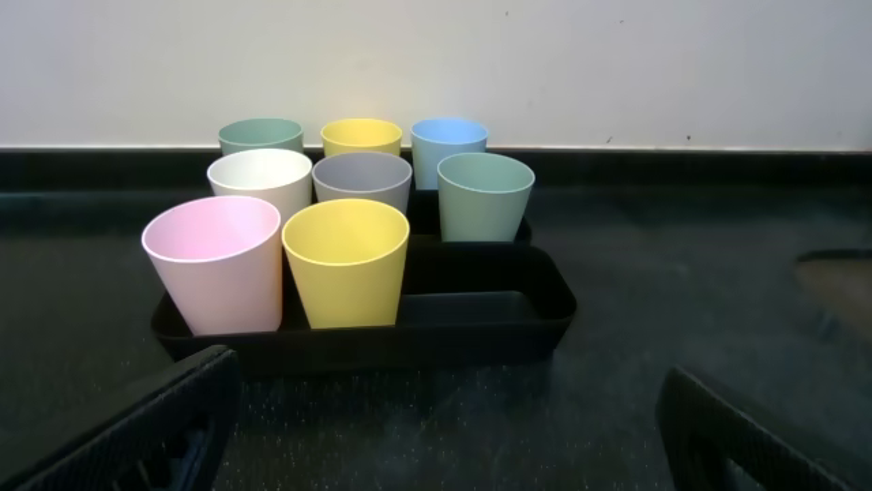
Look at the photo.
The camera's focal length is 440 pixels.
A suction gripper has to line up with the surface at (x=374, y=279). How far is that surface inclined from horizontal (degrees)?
83 degrees
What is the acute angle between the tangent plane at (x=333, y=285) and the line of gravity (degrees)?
8 degrees
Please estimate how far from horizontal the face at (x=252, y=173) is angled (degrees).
49 degrees
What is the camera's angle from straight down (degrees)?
58 degrees
